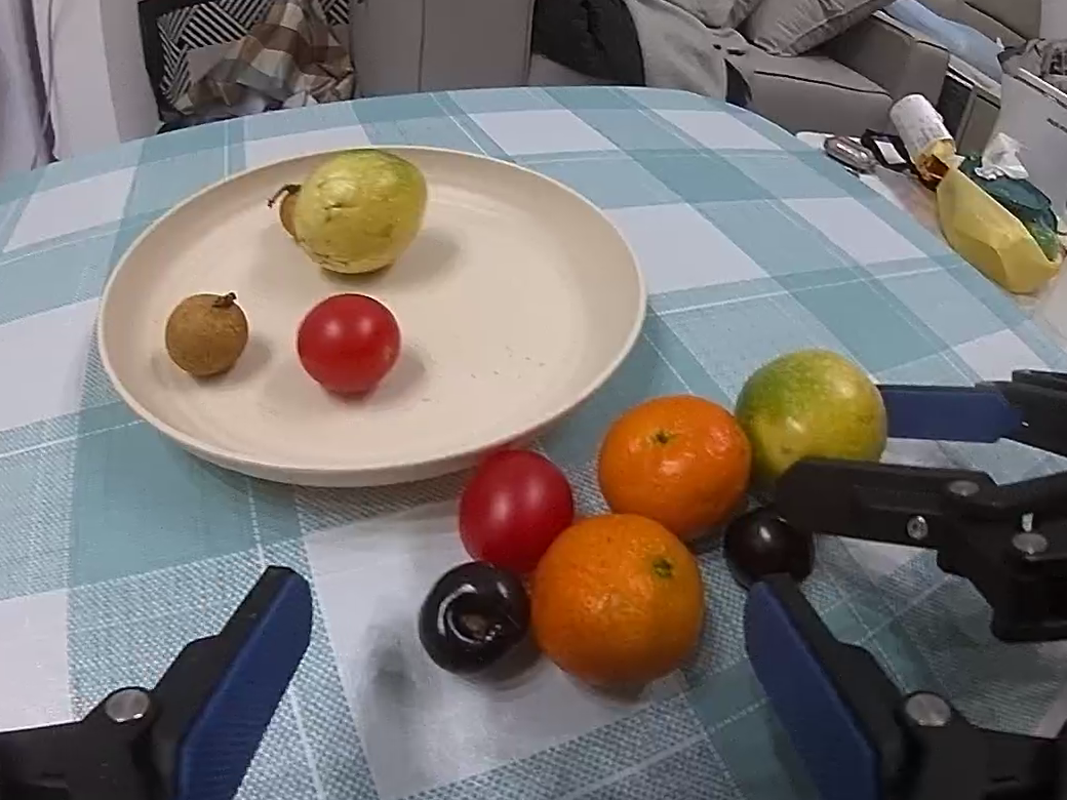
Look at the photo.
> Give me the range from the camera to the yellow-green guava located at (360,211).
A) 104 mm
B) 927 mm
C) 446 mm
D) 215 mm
D)
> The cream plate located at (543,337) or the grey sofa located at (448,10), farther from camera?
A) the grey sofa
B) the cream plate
A)
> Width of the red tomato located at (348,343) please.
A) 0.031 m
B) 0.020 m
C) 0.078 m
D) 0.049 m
A)
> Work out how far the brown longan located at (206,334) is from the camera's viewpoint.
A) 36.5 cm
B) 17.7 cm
B)
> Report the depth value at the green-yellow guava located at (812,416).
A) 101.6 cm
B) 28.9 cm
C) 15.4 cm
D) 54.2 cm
C)
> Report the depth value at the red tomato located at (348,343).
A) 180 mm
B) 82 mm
A)
